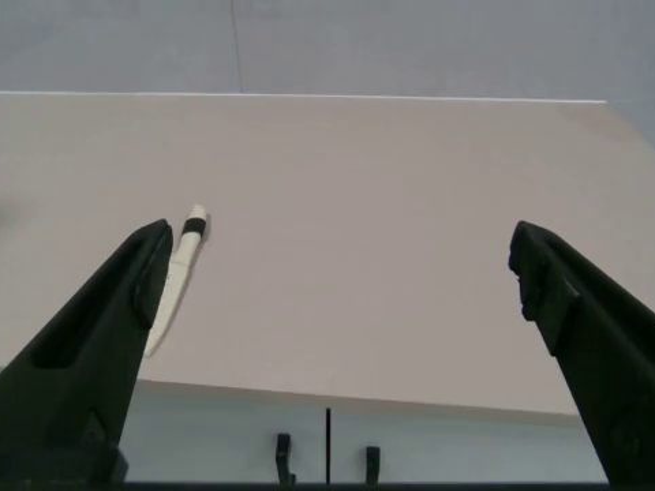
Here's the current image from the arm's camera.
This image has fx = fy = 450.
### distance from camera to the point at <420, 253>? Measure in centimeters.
42.4cm

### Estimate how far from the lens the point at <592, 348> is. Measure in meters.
0.088m

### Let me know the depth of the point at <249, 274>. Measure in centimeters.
39.5cm

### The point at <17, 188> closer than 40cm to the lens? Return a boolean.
false

